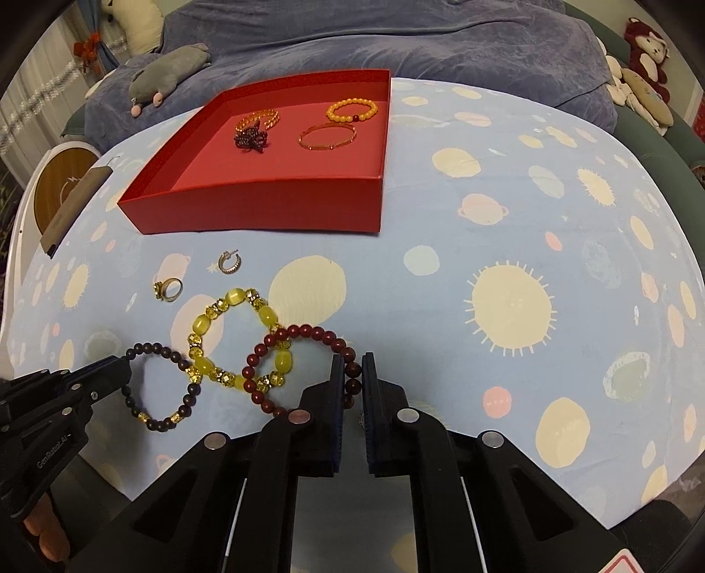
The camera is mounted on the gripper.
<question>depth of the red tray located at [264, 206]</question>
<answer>Approximately 17 cm.</answer>
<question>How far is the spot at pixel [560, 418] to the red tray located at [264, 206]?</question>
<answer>Close to 24 cm.</answer>
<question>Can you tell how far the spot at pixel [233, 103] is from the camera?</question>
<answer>Roughly 30 cm from the viewpoint.</answer>
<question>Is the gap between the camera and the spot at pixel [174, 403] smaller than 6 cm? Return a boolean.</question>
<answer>false</answer>
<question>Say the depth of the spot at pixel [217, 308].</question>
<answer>The camera is 17 cm from the spot at pixel [217, 308].</answer>
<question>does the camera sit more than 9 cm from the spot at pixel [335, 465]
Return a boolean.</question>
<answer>false</answer>
